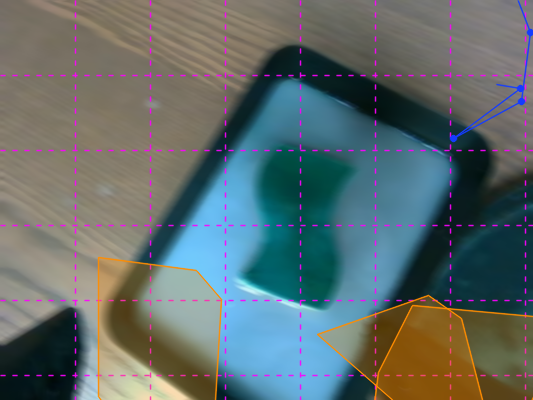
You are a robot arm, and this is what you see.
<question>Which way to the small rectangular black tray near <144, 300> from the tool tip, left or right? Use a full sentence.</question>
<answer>The small rectangular black tray near <144, 300> is positioned to the gripper's left.</answer>
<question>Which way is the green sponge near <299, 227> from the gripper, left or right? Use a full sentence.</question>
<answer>Relative to the end effector, the green sponge near <299, 227> falls on the right.</answer>
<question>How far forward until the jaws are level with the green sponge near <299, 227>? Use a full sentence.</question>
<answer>The green sponge near <299, 227> lies ahead of the gripper tips, along the gripper axis, by 162 mm.</answer>
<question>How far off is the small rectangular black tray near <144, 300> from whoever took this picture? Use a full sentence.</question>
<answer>Seen from the camera, the small rectangular black tray near <144, 300> lies at a depth of 294 mm.</answer>
